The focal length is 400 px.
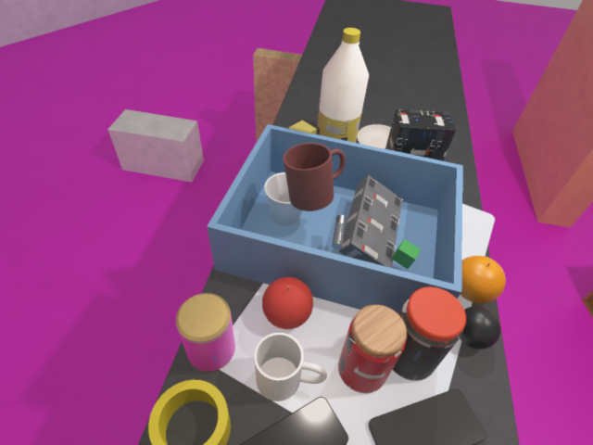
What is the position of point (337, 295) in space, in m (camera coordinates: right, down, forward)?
(0.070, 0.123, 0.677)

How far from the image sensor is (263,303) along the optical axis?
0.63m

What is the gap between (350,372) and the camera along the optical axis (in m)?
0.56

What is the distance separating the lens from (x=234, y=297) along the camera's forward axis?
0.70 meters

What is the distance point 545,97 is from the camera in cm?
226.7

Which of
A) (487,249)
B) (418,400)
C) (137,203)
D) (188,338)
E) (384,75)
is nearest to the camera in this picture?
(188,338)

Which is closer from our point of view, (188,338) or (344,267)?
(188,338)

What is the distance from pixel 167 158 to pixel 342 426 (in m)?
1.80

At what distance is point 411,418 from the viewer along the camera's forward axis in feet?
1.86

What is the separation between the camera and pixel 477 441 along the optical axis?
0.55 meters

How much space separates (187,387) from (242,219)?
0.34 metres

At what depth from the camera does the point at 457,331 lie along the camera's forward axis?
0.51 metres

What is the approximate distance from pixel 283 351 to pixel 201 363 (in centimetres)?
12.1

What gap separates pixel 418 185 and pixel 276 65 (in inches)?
51.12

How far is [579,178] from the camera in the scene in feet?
6.09

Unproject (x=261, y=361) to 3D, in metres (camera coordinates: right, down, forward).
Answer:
(-0.052, 0.208, 0.599)

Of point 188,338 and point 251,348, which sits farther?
point 251,348
